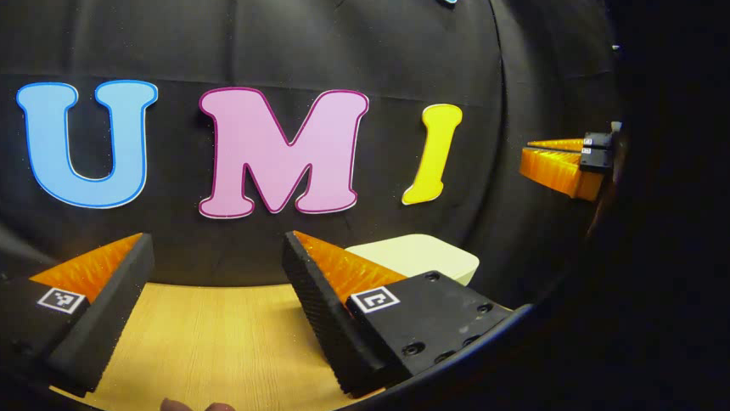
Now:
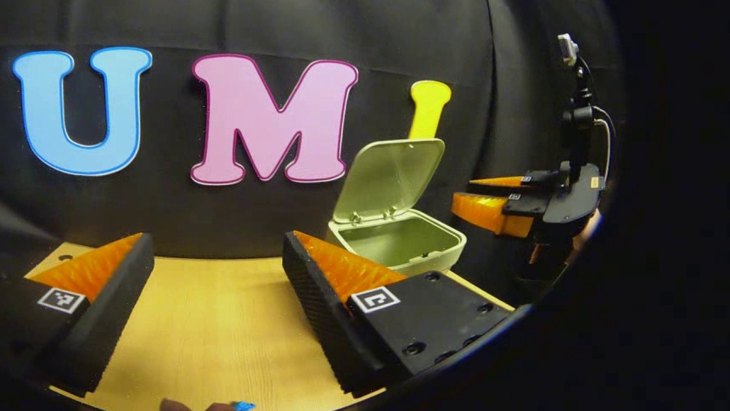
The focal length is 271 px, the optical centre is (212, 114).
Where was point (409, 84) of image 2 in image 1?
[420, 109]
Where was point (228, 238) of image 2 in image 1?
[237, 268]
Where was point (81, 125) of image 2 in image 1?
[87, 158]
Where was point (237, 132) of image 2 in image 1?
[246, 166]
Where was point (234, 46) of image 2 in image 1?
[242, 77]
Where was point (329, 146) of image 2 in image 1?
[340, 177]
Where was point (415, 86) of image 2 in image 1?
[426, 111]
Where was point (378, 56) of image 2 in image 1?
[388, 82]
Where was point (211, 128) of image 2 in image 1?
[220, 162]
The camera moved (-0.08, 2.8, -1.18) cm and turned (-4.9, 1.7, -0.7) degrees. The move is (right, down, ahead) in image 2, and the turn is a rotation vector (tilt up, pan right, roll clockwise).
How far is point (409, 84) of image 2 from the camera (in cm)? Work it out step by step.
Same point in image 1: (420, 109)
Lens distortion: too large to triangulate
Estimated depth ≈ 49.6 cm
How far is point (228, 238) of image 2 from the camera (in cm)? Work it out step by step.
Same point in image 1: (237, 268)
Lens distortion: too large to triangulate
Estimated depth ≈ 60.4 cm
